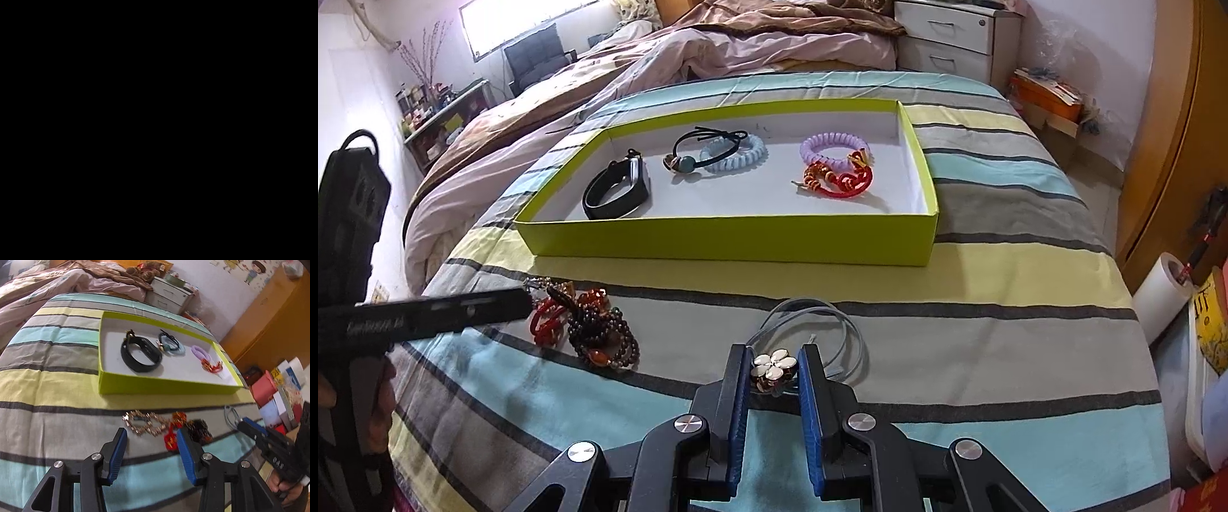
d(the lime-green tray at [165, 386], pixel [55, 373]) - 13.1 cm
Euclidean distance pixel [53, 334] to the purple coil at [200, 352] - 31.0 cm
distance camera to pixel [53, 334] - 15.0 cm
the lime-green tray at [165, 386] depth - 15.6 cm
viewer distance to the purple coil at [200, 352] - 30.7 cm
